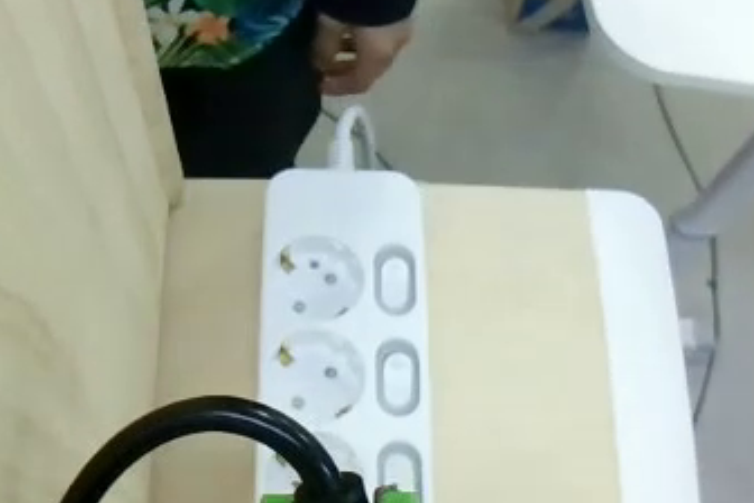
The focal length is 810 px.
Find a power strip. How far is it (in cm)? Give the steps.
Location: (344, 367)
Edge pixels: (258, 368), (426, 362)
Apparent span = sqrt((426 - 258)**2 + (368 - 362)**2) = 168 px
Physical span ~ 6.8 cm
Distance from the camera = focal length * physical span / apparent span = 810 * 6.8 / 168 = 32.8 cm
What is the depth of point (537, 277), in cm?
38.8
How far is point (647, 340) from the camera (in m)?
0.377
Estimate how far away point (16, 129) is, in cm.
16.9
